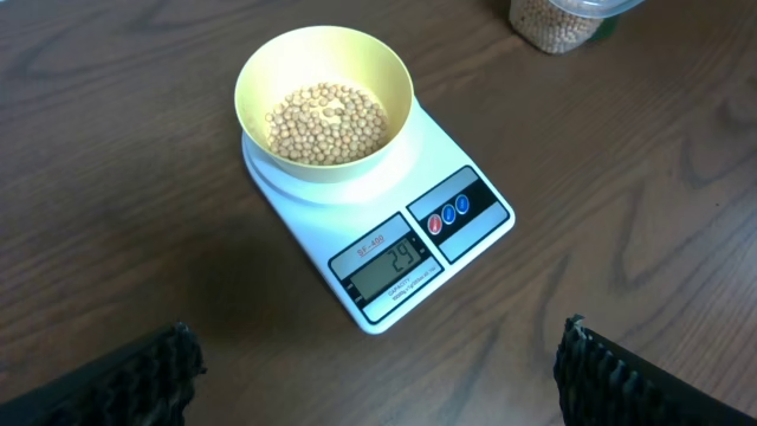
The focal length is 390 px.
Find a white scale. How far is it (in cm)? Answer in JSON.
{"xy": [393, 226], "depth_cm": 28.8}
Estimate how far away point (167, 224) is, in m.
0.30
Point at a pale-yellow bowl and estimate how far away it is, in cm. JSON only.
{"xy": [314, 55], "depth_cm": 28.9}
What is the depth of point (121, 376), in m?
0.07
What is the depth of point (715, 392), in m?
0.28
